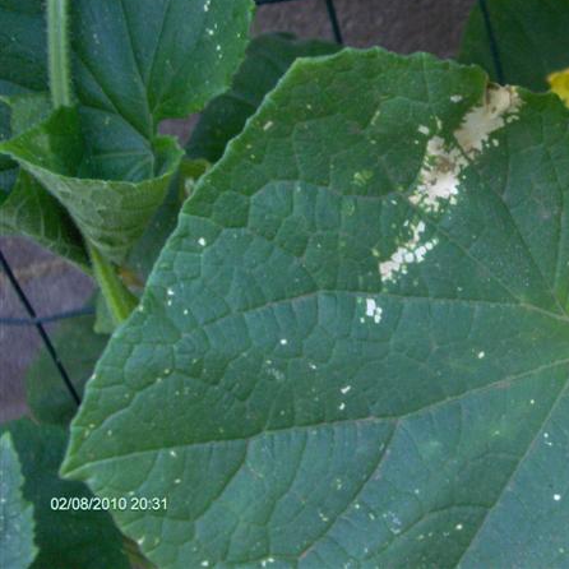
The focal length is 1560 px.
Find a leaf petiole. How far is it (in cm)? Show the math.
Pixel: (111, 287)
Edge pixels: (91, 245), (126, 318)
Span in pixels = √((126 − 91)² + (318 − 245)²) = 81 px
True span ≈ 1.8 cm
Depth = focal length × true span / span in pixels = 1560 × 1.8 / 81 = 34.7 cm
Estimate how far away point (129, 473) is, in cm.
29.0
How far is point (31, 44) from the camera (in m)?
0.36
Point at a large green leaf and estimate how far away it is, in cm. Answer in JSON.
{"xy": [561, 46], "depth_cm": 51.2}
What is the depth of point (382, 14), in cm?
53.8
